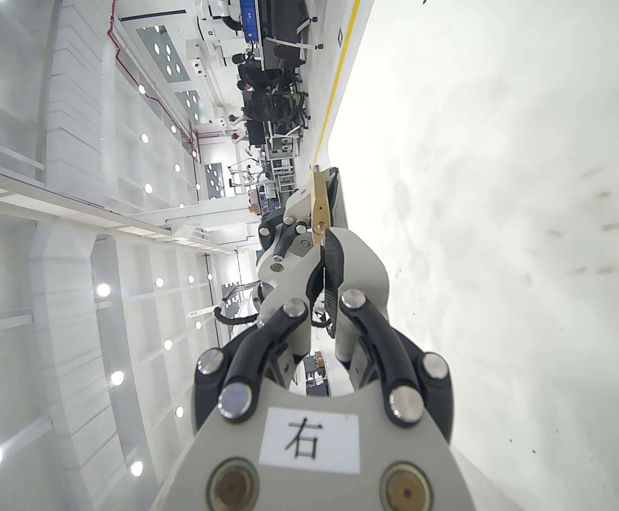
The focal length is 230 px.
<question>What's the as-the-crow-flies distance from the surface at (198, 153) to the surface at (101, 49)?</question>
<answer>about 3.16 m</answer>
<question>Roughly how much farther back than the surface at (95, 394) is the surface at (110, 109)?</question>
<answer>about 1.00 m</answer>
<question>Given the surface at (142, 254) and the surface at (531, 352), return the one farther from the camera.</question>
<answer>the surface at (142, 254)</answer>
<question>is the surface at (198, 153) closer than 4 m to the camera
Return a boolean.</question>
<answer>false</answer>
